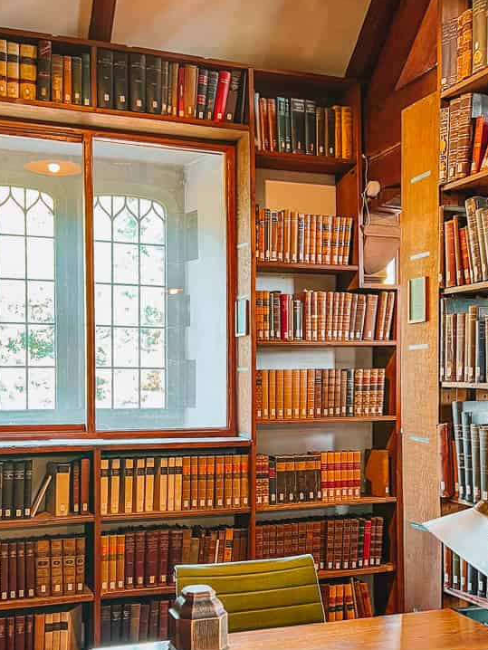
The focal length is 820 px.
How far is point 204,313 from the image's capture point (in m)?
4.07

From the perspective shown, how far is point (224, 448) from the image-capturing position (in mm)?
3823

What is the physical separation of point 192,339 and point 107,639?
57.2 inches

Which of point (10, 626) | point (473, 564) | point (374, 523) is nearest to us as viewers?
point (473, 564)

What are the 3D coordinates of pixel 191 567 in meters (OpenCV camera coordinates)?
(-0.15, 0.71, 2.35)

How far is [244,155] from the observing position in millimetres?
4015

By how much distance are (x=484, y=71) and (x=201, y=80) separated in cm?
151

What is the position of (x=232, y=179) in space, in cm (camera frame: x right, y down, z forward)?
(-6, -71, 410)

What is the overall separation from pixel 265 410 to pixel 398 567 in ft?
3.52

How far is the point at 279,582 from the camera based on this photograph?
244 centimetres

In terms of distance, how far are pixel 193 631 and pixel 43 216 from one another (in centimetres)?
320

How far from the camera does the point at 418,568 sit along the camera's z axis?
3.15 metres

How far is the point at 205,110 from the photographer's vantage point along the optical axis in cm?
388

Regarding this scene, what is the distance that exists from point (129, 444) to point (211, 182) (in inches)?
54.7

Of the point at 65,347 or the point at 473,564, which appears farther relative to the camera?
the point at 65,347

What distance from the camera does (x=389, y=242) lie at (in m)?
4.20

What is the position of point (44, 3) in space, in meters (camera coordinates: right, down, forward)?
(-0.87, -1.40, 3.68)

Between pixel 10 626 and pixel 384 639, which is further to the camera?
pixel 10 626

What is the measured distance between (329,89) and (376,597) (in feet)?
8.62

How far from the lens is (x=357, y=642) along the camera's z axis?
2.11 meters

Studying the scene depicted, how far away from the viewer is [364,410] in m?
4.10

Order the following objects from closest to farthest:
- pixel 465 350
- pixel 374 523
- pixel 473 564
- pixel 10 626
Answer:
pixel 473 564 < pixel 465 350 < pixel 10 626 < pixel 374 523

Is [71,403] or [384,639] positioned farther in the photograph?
[71,403]
